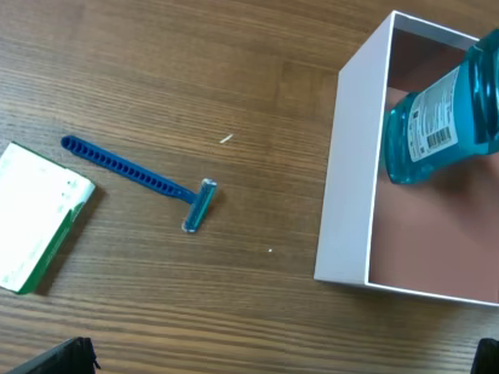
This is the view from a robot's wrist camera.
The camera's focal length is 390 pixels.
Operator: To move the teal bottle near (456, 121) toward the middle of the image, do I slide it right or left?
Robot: Left.
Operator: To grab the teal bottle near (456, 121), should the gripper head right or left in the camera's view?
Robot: Right.
